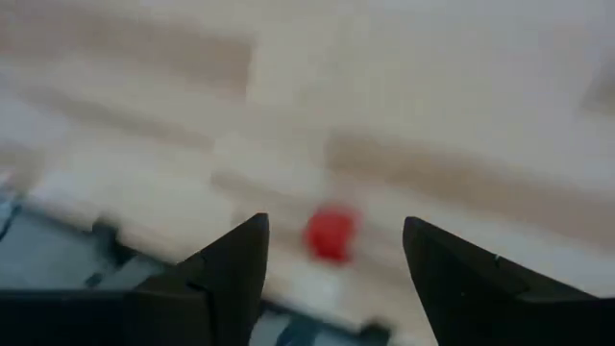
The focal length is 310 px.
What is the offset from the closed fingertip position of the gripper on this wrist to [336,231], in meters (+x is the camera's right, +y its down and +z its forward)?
(0.012, 0.025, 0.130)

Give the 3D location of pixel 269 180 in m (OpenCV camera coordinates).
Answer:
(-0.033, 0.005, 0.271)

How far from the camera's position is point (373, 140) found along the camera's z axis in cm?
23.5

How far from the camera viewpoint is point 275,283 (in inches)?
11.96

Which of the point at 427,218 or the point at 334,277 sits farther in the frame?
the point at 334,277

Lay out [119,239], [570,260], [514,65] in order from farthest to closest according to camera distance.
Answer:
[119,239] > [570,260] > [514,65]

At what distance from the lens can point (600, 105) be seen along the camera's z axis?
0.19 m

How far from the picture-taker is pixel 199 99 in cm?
26.6

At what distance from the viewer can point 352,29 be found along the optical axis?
215mm

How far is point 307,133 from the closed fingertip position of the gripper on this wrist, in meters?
0.15

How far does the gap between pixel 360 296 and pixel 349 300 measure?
12 millimetres

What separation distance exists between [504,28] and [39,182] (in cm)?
47.4

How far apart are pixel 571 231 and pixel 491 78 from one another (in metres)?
0.12

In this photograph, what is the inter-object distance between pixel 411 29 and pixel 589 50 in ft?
0.34

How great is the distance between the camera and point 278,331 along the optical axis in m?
0.31

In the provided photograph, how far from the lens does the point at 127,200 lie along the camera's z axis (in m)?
0.33

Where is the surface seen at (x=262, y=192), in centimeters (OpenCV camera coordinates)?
(-4.0, 1.6, 27.7)

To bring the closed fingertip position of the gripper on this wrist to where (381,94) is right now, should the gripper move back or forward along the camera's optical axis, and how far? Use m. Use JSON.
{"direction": "forward", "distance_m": 0.114}

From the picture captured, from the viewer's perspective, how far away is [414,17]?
20.2 cm

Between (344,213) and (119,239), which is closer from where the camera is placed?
(344,213)

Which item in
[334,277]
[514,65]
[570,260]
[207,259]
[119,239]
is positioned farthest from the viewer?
[119,239]

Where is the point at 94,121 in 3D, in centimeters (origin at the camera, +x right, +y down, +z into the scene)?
(-21.2, -5.3, 30.7)

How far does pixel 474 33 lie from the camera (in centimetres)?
19.6

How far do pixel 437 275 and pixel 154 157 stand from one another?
0.29 m

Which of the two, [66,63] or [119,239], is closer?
[66,63]

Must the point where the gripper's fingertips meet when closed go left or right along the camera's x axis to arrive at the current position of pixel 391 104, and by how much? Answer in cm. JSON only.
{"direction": "right", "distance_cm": 5.0}

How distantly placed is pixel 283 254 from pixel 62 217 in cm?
28.0
